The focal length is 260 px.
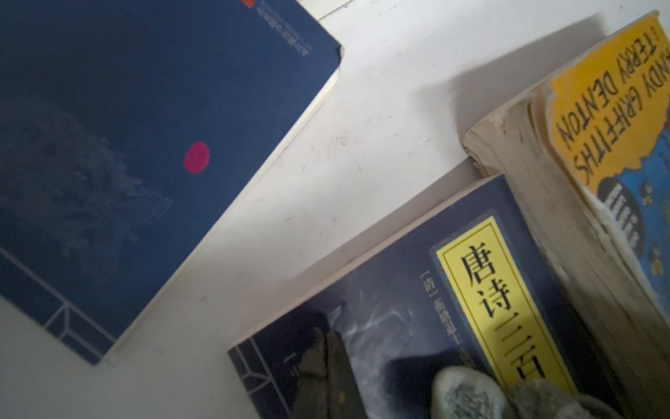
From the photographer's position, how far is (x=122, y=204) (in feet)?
0.290

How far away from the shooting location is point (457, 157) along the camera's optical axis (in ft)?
0.412

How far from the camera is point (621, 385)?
0.121 meters

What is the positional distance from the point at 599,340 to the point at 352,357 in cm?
10.8

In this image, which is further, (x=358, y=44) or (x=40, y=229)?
(x=358, y=44)

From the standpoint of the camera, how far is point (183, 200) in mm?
93

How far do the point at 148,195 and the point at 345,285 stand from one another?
78 mm

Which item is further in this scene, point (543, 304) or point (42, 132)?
point (543, 304)

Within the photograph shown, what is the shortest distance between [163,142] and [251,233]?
4.5cm

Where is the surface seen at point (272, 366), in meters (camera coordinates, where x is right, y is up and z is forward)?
(-0.022, -0.052, 0.094)

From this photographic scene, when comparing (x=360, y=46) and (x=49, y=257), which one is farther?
(x=360, y=46)

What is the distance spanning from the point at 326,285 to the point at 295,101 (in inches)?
2.67

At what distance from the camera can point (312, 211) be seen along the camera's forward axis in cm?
11.1

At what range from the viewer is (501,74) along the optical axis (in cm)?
13.5

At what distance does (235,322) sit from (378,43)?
130 mm

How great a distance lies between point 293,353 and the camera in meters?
0.095

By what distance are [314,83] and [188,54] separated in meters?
0.049

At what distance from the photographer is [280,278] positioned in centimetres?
10.6

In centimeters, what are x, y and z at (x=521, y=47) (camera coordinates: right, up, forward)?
(9.9, 8.1, 13.9)

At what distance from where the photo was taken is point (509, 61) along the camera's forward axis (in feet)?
0.448

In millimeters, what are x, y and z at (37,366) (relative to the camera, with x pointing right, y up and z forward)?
(-103, -51, 87)
